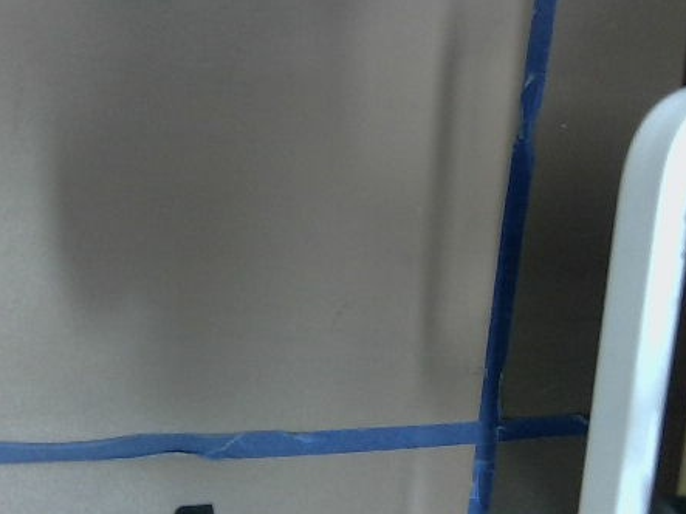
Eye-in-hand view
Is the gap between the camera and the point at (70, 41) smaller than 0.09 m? no
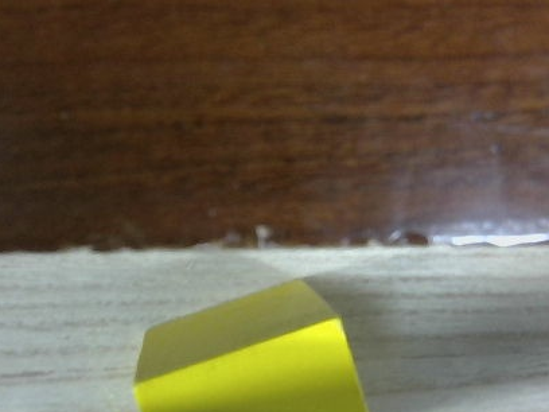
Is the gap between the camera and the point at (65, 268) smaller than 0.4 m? yes
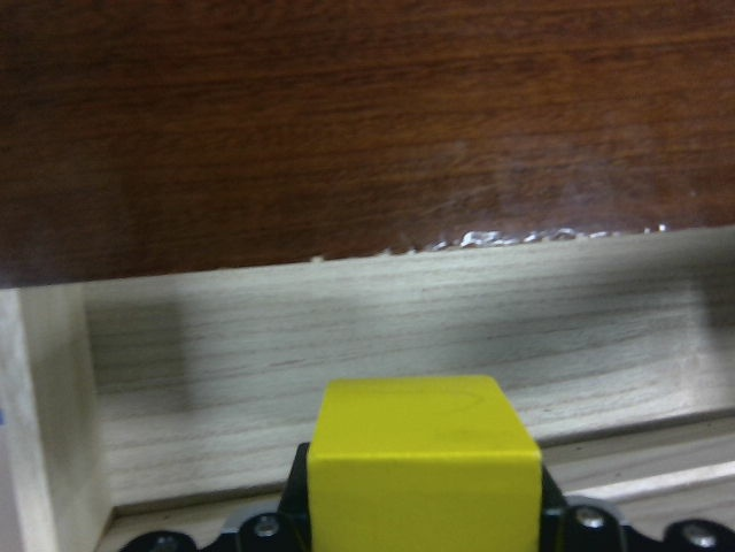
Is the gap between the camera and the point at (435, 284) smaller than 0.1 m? no
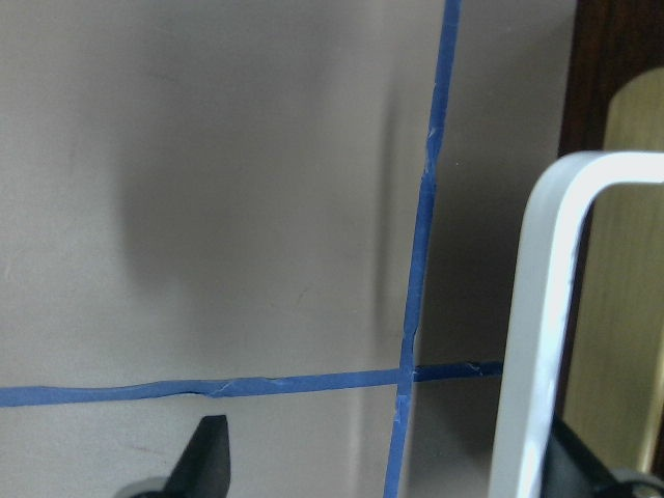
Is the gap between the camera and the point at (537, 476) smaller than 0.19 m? yes
